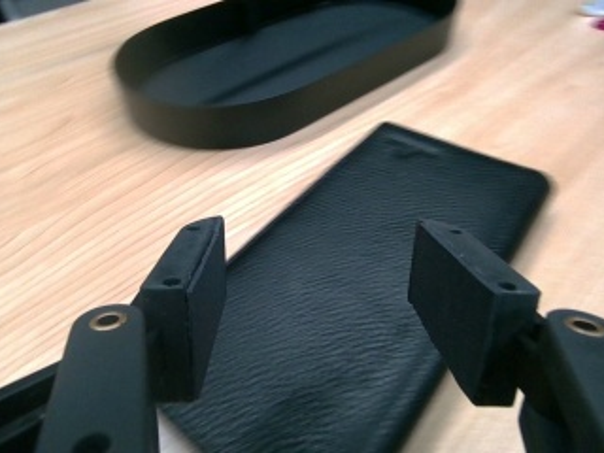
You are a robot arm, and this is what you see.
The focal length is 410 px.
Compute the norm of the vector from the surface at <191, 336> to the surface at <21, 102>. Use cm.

It's about 30.2 centimetres.

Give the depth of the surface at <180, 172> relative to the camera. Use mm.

231 millimetres from the camera.

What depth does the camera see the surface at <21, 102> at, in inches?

That's 11.2 inches.

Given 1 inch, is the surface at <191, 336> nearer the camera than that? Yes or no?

No.

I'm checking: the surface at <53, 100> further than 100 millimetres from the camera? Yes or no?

Yes.

